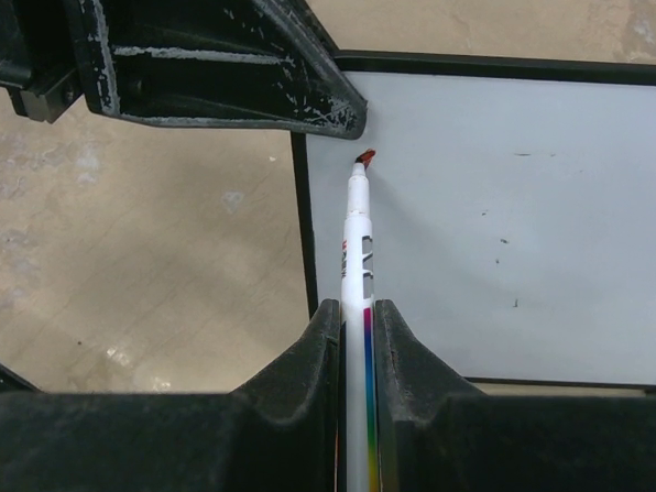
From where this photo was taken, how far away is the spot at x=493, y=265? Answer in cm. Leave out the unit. 22.6
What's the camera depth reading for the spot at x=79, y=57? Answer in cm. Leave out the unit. 14.5
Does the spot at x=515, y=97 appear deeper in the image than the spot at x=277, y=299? no
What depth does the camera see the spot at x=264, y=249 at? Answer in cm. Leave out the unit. 34.4
